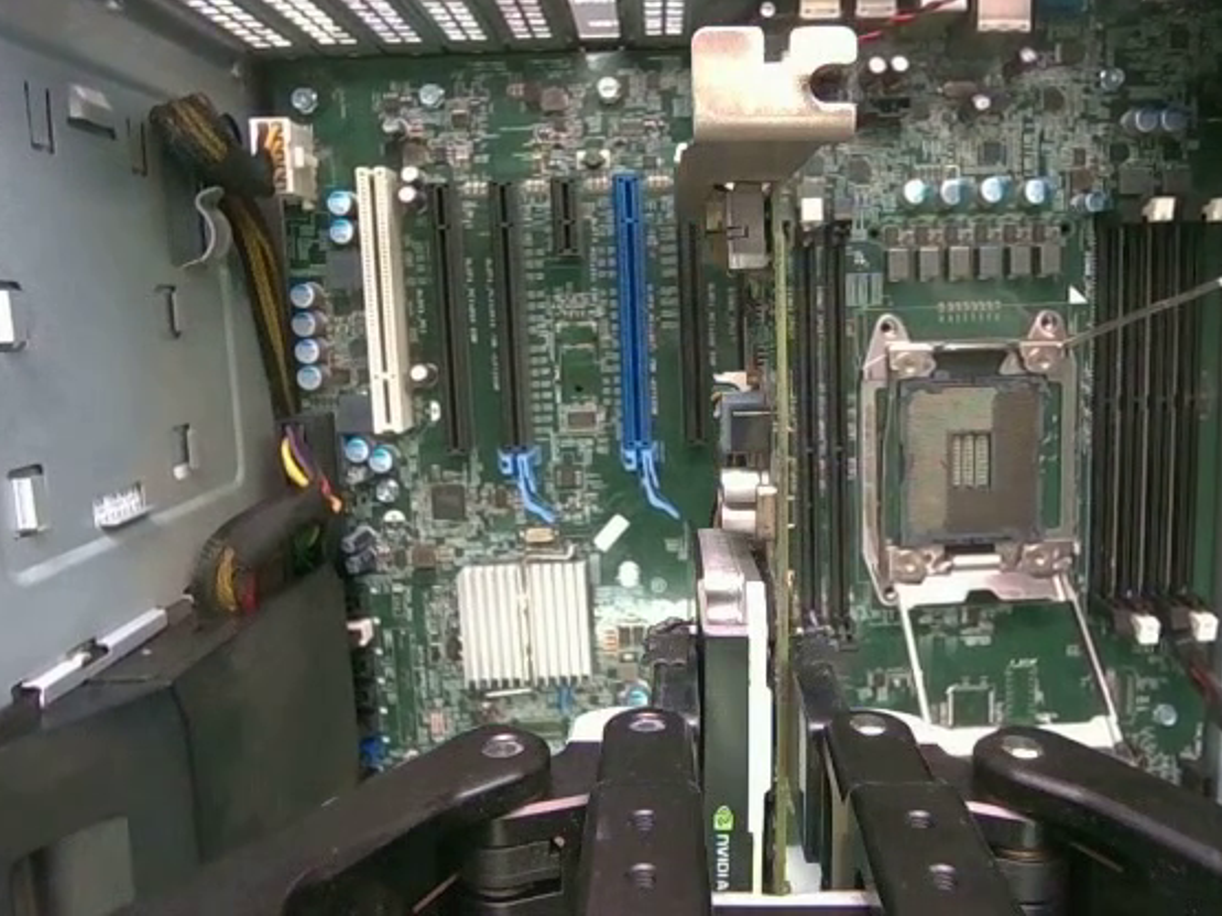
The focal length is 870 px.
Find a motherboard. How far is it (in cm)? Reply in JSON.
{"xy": [542, 371], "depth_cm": 29.3}
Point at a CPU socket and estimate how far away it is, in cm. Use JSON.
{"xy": [967, 421], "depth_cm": 29.9}
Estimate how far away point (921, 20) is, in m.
0.27
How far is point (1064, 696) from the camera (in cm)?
31.3
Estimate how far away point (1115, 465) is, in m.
0.30
